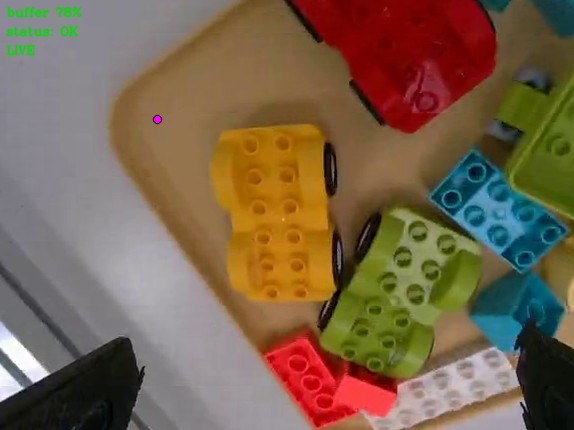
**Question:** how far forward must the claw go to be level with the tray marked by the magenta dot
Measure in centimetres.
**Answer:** about 14.9 cm

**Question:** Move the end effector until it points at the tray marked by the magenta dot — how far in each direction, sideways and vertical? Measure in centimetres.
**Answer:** 9.5 cm left, then 2.4 cm up

